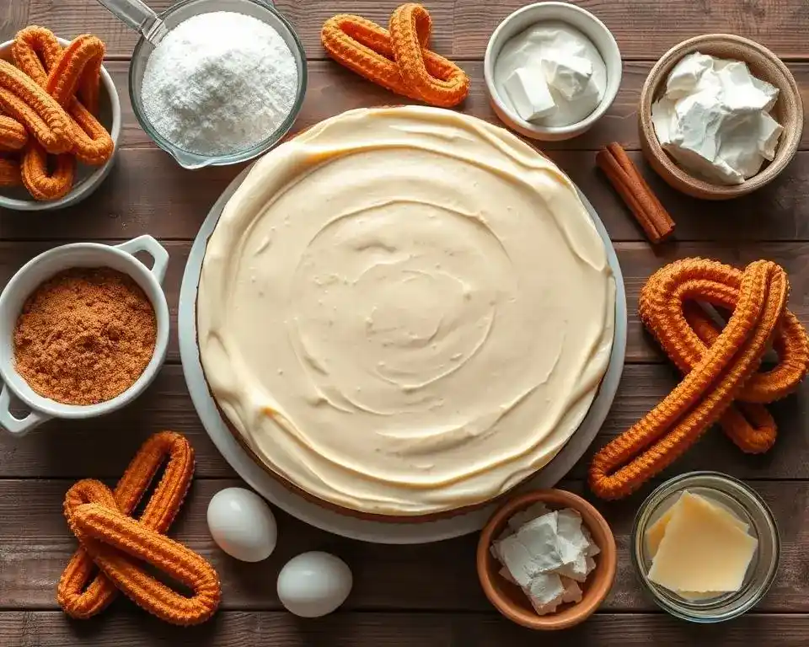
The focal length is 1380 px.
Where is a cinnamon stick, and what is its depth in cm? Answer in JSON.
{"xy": [635, 192], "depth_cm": 96.0}
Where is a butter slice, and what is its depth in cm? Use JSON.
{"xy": [702, 549], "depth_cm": 90.4}
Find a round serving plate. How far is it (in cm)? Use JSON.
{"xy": [352, 521], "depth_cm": 89.7}
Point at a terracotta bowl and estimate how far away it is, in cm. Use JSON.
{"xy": [779, 113], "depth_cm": 95.3}
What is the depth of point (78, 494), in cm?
93.0
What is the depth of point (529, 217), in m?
0.886
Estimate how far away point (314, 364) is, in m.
0.864
